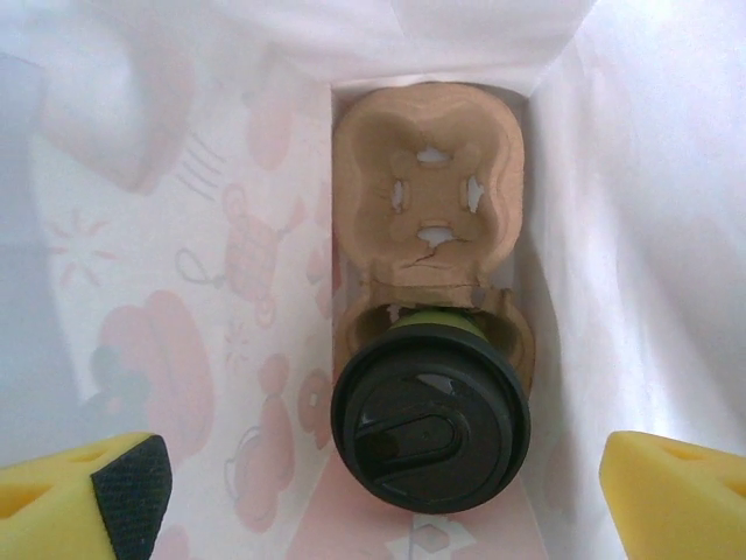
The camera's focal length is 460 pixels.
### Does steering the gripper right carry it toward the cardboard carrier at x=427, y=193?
yes

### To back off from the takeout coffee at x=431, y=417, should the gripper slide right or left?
left

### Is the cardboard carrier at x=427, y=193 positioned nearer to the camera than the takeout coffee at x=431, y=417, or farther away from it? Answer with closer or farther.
farther

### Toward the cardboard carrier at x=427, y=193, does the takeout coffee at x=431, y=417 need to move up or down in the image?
up

